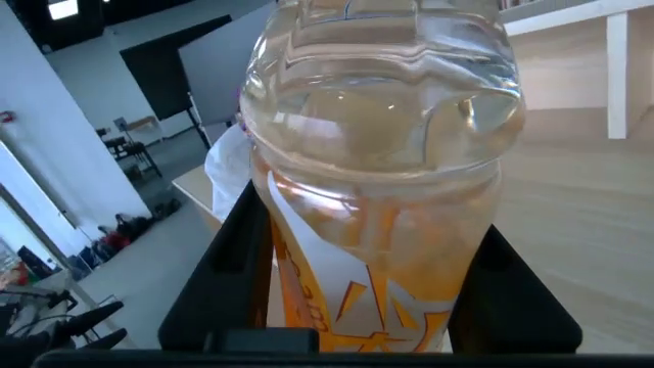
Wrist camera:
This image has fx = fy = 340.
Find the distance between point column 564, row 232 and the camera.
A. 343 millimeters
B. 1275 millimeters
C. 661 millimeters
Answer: A.
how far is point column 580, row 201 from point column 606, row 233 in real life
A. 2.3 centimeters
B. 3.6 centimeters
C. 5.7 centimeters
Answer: C.
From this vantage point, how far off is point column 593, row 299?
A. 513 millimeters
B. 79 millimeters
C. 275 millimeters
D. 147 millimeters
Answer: C.
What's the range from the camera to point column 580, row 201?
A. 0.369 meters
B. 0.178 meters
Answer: A.
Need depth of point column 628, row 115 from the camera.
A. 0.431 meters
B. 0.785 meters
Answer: A.
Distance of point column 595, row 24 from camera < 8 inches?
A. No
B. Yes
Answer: A.
